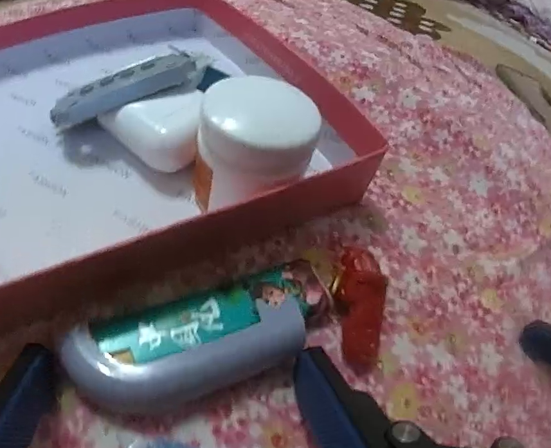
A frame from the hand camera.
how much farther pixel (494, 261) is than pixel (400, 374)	42 millimeters.
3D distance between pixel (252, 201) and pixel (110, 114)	78 millimeters.
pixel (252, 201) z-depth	115 millimeters.
